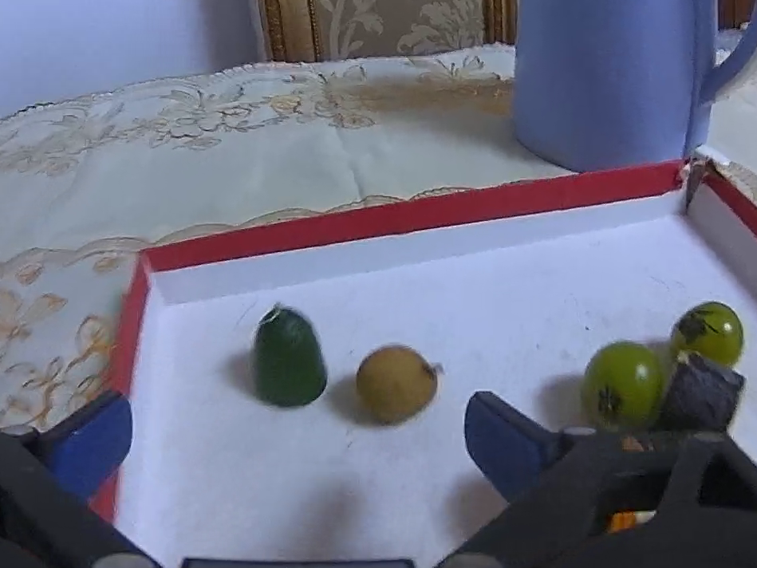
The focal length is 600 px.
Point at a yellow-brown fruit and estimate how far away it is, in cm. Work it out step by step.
Pixel: (395, 384)
Edge pixels: (365, 413), (422, 356)
Apparent span = √((422 − 365)² + (413 − 356)²) = 81 px
Real span ≈ 3.0 cm
Distance from the camera = focal length × real span / apparent span = 600 × 3.0 / 81 = 22.2 cm
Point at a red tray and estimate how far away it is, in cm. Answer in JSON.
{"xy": [395, 218], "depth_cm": 29.0}
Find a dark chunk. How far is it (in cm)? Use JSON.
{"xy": [703, 392], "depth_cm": 17.1}
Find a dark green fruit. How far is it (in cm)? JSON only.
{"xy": [288, 360], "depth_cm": 22.6}
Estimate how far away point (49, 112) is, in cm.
58.4
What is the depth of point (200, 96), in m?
0.550
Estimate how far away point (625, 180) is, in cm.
29.1
